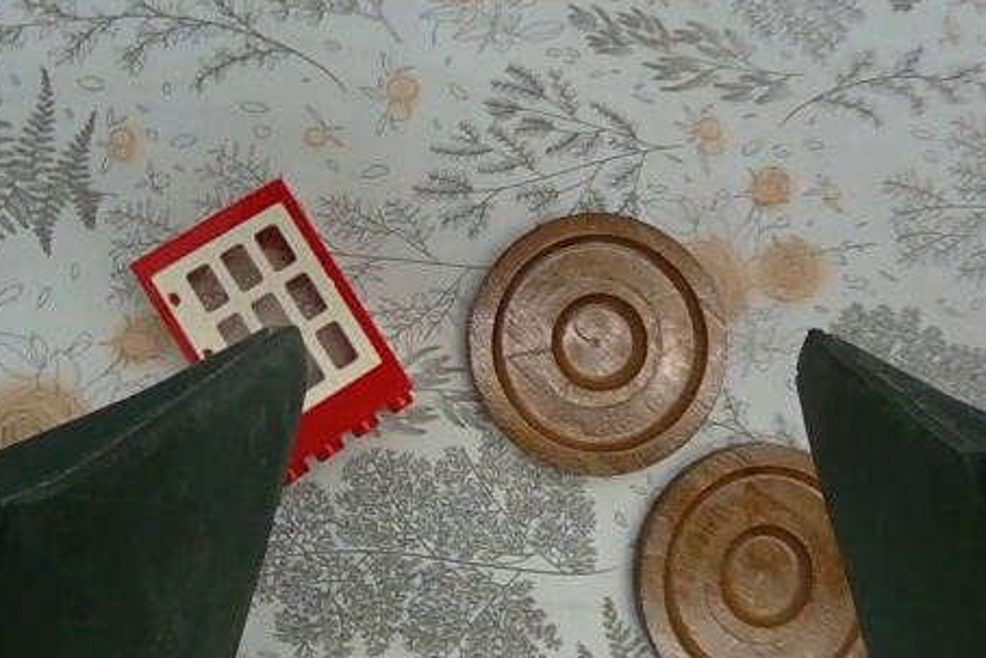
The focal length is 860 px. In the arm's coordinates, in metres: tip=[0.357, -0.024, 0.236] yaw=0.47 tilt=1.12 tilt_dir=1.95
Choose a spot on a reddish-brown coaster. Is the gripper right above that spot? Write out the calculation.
Reddish-brown coaster: pixel (748, 615)
Spot straight below the gripper: (467, 407)
Offset right in the image ≈ 0.117 m
Offset up in the image ≈ -0.084 m
Image right, in the arm's axes = (cos(yaw), sin(yaw)) = (cos(0.47), sin(0.47)) = (0.892, 0.453)
Image up, in the arm's axes = (-sin(yaw), cos(yaw)) = (-0.453, 0.892)
Move = offset right × image right + offset up × image up = 0.117 × (0.892, 0.453) + (-0.084) × (-0.453, 0.892) = (0.142, -0.022) m
Goal = tip + move = (0.357, -0.024) + (0.142, -0.022) = (0.499, -0.046) m
Distance to move = √(0.142² + (-0.022)²) = 0.144 m
Lined up (within 0.02 m)? 0.144 ≥ 0.02, so no
